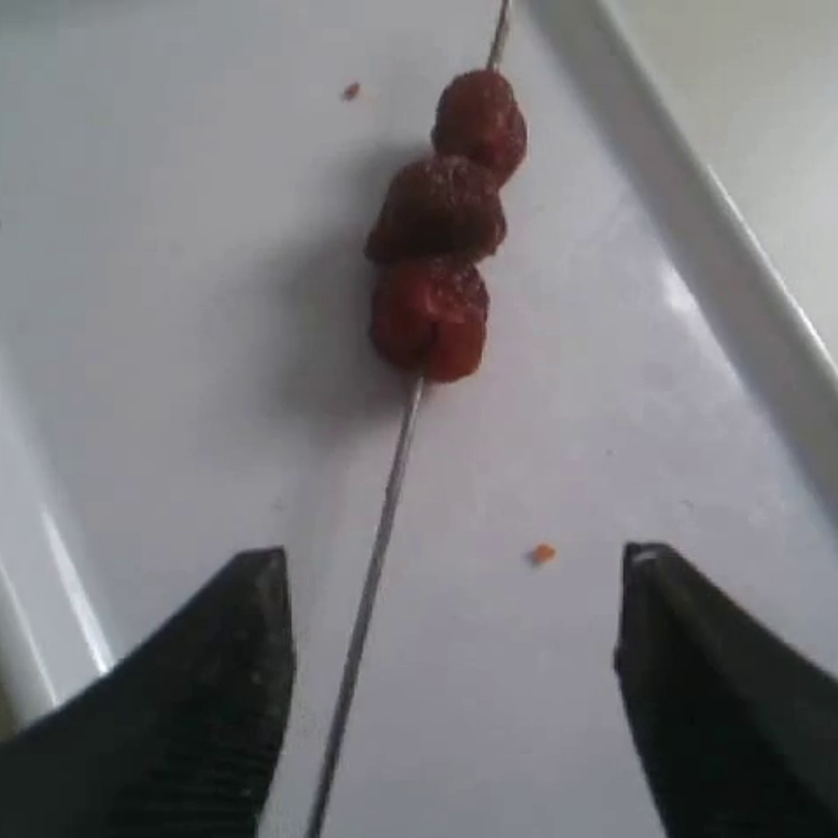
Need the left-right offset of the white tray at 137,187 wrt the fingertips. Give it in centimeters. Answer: left by 7.0 centimeters
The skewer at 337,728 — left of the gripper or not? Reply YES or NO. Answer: YES
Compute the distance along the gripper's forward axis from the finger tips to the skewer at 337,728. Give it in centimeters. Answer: 3.0 centimeters
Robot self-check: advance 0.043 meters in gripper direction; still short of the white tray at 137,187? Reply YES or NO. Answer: YES
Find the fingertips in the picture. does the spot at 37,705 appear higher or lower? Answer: lower
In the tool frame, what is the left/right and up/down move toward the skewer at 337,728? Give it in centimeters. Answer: left by 2.2 centimeters, then down by 4.8 centimeters
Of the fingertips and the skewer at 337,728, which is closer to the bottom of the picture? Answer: the skewer at 337,728
